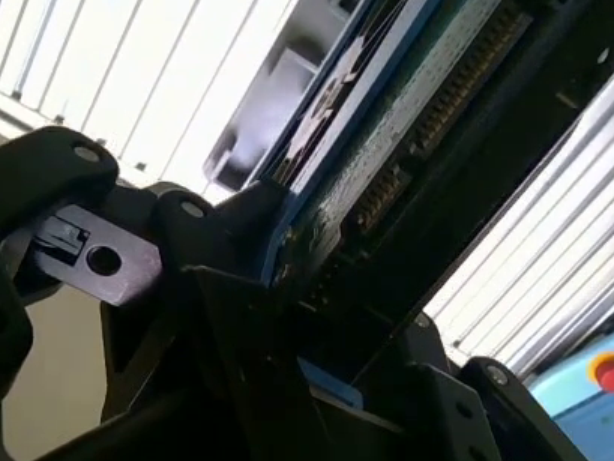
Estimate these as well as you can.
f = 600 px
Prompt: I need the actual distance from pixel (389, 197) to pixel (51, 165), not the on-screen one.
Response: ~5.9 centimeters

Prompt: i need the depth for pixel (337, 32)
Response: ~47.3 centimeters

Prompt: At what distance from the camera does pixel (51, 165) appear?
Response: ~9.9 centimeters

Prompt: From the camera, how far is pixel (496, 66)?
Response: ~10.0 centimeters

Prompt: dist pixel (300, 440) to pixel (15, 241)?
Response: ~5.0 centimeters

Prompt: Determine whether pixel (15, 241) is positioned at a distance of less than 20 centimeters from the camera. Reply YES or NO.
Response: YES

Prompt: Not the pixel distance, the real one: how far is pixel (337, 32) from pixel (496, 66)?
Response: ~39.5 centimeters

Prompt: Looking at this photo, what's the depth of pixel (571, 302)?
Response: ~58.8 centimeters

